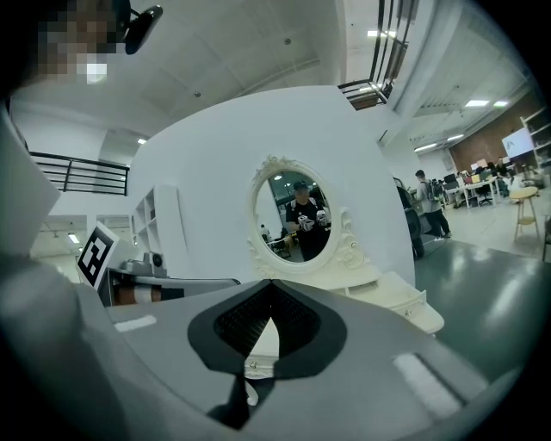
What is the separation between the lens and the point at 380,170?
0.587 meters

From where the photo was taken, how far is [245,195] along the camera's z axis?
858 millimetres

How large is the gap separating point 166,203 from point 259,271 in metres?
1.058

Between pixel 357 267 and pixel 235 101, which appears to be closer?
pixel 357 267

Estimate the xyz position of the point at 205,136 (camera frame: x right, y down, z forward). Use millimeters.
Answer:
(-632, -753, 1013)

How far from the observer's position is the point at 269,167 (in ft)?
2.416

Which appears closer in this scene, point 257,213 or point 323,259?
point 323,259

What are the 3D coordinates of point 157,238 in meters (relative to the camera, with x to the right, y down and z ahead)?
(-1.125, 0.199, 1.018)

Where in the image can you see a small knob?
[407,313]

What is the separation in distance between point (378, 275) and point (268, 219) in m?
0.658

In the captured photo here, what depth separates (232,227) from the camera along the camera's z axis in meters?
0.903

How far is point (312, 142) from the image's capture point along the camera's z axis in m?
0.699

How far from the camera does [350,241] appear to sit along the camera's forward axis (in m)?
0.606

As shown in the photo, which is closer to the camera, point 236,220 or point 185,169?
point 236,220

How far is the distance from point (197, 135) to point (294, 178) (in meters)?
1.097

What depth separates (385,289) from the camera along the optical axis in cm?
44.0

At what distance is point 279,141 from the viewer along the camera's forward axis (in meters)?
0.765

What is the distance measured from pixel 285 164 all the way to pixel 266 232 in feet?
1.418
